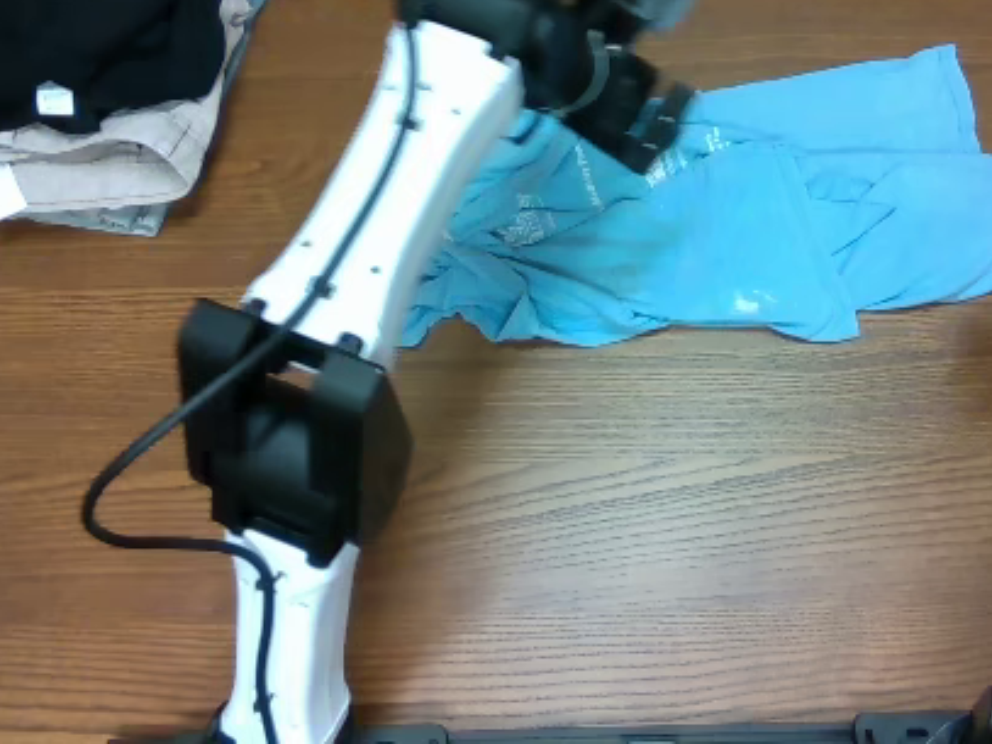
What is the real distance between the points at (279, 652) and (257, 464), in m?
0.136
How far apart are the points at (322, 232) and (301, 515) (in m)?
0.135
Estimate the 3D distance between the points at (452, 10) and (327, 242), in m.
0.141
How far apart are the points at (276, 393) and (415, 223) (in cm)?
10.9
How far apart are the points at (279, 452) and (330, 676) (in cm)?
20.4
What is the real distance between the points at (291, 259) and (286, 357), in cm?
4.9
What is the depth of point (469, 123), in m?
0.550
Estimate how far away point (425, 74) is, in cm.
54.4
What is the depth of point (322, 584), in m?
0.572
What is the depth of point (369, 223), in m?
0.509
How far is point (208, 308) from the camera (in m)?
0.487
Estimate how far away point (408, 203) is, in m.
0.518
